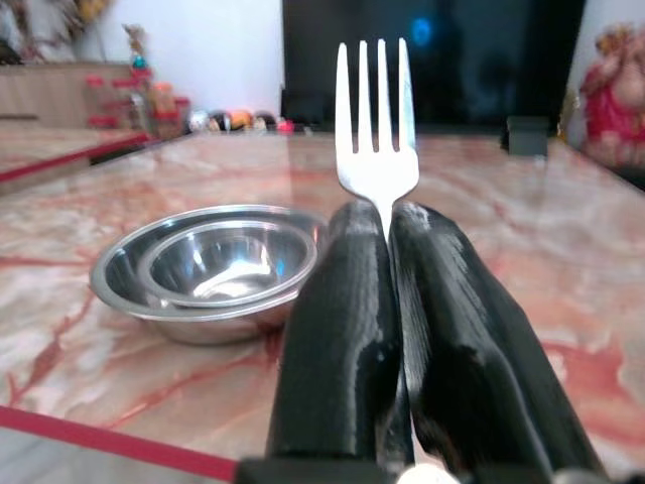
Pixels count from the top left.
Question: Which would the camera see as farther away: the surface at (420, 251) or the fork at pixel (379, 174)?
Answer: The fork at pixel (379, 174).

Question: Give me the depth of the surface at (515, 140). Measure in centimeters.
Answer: Looks like 76.1 cm.

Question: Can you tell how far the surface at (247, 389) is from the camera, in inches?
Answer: That's 8.8 in.

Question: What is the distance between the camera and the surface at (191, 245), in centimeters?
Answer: 30.5 cm.

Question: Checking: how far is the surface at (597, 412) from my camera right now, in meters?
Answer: Depth: 0.207 m.

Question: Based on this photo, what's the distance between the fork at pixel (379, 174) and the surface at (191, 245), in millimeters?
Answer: Roughly 225 mm in a straight line.

